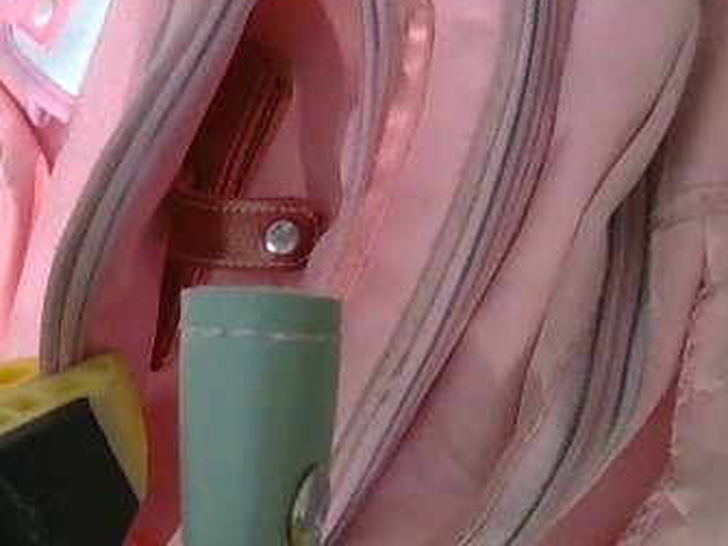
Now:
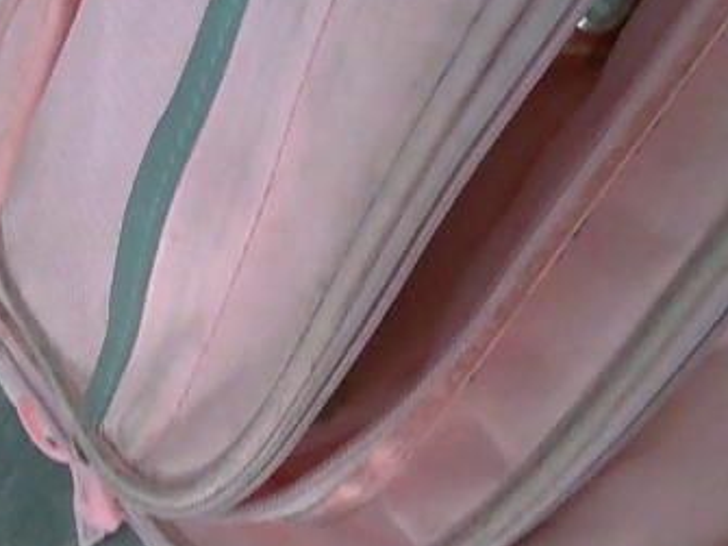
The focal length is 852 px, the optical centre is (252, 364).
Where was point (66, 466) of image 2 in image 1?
out of view
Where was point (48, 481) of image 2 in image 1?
out of view
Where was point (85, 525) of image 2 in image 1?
out of view
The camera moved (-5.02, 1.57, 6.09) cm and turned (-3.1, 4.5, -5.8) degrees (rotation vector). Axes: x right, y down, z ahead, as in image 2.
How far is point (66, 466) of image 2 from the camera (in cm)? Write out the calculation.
Same point in image 1: out of view, so can't triangulate
Depth ~ 40.1 cm
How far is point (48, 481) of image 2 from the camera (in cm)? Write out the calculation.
Same point in image 1: out of view, so can't triangulate
Depth ~ 41.1 cm
